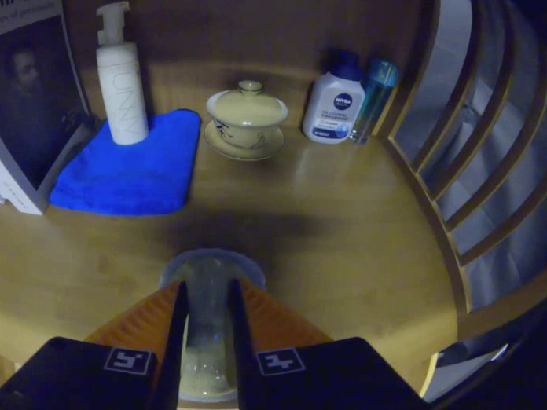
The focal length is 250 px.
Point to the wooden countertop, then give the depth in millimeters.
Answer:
(334, 243), 213 millimeters

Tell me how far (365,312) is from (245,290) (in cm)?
11.4

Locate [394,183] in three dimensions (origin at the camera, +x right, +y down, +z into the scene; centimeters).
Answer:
(15.0, -2.6, 28.3)

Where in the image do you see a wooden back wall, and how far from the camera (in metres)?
(240,0), 0.159 metres

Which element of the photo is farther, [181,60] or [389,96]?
[389,96]

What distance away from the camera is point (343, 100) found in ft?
0.805

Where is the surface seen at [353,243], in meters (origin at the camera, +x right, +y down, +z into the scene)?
(0.073, 0.039, 0.217)

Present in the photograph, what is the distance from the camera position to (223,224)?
0.671 ft

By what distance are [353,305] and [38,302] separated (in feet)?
0.806

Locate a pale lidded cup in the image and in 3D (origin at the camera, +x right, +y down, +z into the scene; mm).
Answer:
[247,114], at (-21, -92, 211)

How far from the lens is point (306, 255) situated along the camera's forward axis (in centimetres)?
20.1

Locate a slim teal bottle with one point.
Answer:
(375, 97)

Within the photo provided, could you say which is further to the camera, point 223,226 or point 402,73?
point 402,73

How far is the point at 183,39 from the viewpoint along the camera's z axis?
0.187 m

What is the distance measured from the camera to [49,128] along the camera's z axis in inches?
6.25

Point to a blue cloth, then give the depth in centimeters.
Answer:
[133, 169], 20.3 centimeters

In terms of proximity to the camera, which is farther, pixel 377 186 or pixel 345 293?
pixel 377 186

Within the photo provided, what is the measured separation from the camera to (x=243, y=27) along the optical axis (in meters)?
0.187

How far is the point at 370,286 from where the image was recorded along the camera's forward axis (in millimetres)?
192

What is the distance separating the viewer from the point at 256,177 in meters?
0.246

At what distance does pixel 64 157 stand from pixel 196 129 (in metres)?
0.154

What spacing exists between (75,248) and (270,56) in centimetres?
28.3

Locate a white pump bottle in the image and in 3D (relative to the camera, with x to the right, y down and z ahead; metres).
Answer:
(119, 90), at (-0.139, -0.124, 0.182)
